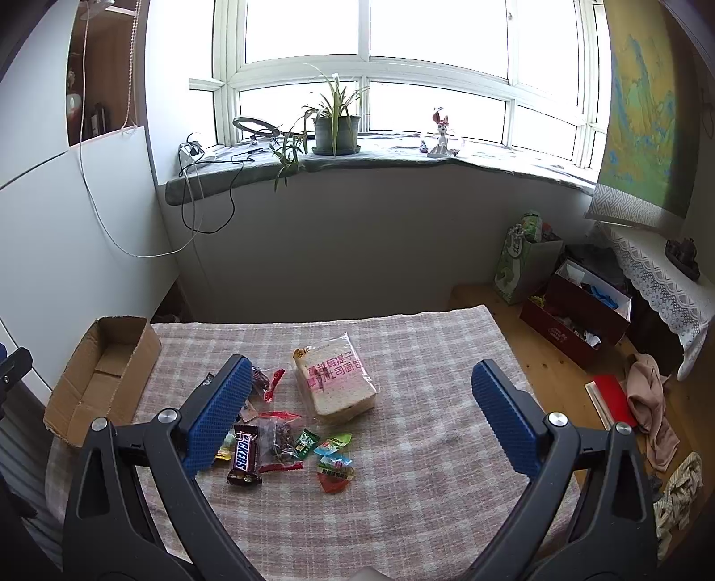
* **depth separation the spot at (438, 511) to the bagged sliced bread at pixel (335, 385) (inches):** 4.4
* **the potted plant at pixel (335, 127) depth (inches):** 24.6
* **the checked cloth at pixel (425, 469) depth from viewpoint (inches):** 10.1
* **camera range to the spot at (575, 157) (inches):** 53.7
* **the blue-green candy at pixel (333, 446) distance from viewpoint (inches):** 10.5
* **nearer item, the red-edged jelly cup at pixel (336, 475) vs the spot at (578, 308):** red-edged jelly cup at pixel (336, 475)
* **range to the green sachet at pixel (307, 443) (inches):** 11.2
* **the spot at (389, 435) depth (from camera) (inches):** 11.7
